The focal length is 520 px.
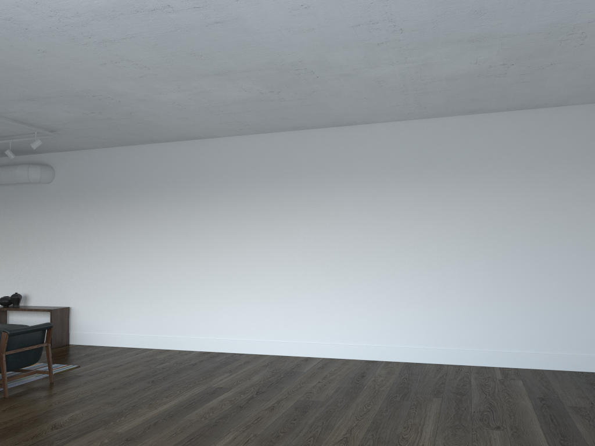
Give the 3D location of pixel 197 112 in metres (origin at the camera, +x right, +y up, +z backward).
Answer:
(-1.24, 1.38, -6.41)

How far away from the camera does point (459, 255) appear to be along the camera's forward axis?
666 centimetres

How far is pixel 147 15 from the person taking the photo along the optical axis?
379cm

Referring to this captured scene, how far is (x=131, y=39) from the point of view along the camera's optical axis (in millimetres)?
4205

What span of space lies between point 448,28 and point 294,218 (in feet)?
12.6

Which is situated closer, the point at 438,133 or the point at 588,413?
the point at 588,413

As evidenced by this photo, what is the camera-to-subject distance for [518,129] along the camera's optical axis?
6508 mm

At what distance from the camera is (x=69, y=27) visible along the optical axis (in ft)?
13.0

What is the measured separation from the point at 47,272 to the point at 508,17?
26.1 feet

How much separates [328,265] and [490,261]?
2.12 metres

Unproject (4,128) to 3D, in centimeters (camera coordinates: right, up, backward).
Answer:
(-404, 130, -710)

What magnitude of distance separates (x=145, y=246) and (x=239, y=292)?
176cm

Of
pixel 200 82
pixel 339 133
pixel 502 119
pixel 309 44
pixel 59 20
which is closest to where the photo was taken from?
pixel 59 20

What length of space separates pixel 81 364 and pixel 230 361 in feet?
6.56

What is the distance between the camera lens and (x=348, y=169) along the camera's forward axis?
717cm

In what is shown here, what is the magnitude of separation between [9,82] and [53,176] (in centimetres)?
381

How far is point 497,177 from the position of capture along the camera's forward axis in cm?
656

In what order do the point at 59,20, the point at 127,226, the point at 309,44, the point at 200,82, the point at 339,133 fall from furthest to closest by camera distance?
the point at 127,226
the point at 339,133
the point at 200,82
the point at 309,44
the point at 59,20

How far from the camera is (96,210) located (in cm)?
847

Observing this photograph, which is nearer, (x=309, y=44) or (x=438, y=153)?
(x=309, y=44)

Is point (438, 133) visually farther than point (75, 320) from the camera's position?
No

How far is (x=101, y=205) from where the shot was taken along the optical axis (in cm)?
845

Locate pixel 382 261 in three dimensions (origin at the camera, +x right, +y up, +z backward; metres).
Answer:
(1.15, -0.51, -6.96)
